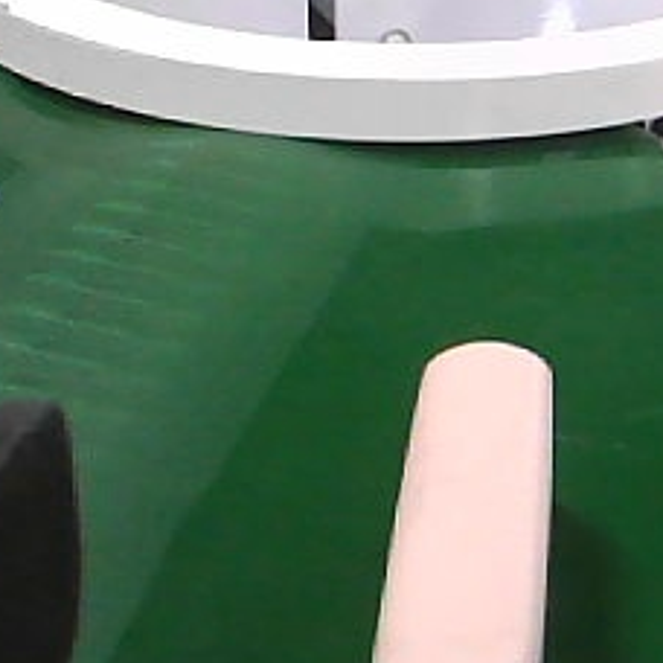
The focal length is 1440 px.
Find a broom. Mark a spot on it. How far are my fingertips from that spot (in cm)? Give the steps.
Where the fingertips would meet: pixel (515, 489), depth ≈ 12.0 cm
Broom: pixel (463, 591), depth ≈ 32.7 cm
Forward = object depth - fingertip depth = 32.7 - 12.0 = 20.7 cm
Right of the fingertips ≈ -1.2 cm
Down from the fingertips ≈ 7.5 cm
Distance = √(forward² + right² + down²) = √(20.7² + (-1.2)² + 7.5²) = 22.0 cm
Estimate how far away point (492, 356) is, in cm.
41.2
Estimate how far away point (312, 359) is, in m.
0.509
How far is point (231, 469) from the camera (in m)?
0.454
